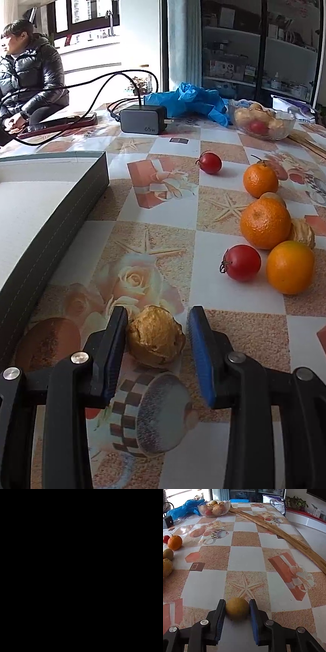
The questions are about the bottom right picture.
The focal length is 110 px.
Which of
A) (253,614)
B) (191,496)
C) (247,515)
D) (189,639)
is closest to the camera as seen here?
(189,639)

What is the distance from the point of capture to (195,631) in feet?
0.186

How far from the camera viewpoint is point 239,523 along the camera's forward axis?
0.287 m

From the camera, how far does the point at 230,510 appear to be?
1.198ft

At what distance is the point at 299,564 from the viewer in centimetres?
17.9

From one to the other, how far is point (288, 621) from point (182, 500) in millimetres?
1882

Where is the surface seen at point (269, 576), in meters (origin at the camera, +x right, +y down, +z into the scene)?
(0.038, 0.009, 0.158)

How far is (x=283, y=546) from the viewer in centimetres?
21.5

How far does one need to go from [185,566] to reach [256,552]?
13.3cm

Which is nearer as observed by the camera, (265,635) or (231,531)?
(265,635)

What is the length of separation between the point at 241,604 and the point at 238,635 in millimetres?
37

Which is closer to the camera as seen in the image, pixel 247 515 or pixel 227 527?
pixel 227 527

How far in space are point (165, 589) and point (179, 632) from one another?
0.109 metres

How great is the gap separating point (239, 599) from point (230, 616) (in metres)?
0.021

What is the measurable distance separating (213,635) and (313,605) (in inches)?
5.44

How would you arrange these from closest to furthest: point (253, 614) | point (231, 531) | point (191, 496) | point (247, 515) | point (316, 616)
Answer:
point (253, 614), point (316, 616), point (231, 531), point (247, 515), point (191, 496)

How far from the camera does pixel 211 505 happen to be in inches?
11.89

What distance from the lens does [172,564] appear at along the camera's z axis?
0.149 metres

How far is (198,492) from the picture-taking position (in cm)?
95.2

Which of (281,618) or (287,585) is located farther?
(287,585)

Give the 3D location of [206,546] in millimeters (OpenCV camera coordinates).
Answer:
(-77, -50, 202)

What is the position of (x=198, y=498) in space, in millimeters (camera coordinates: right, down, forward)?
(-551, -910, 982)

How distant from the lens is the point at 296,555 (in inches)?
7.78
